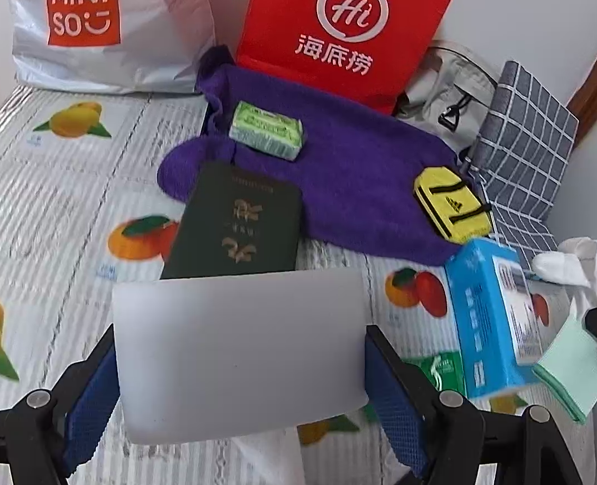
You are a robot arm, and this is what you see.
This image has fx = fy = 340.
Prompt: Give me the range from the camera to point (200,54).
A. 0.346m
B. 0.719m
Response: A.

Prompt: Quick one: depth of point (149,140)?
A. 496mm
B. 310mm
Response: B.

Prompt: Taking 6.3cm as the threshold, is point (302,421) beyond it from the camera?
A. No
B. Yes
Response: B.

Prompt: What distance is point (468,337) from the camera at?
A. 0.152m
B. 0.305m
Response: B.

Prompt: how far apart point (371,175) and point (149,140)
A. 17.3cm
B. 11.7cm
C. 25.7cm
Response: C.

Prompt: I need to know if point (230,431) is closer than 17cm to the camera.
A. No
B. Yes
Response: B.

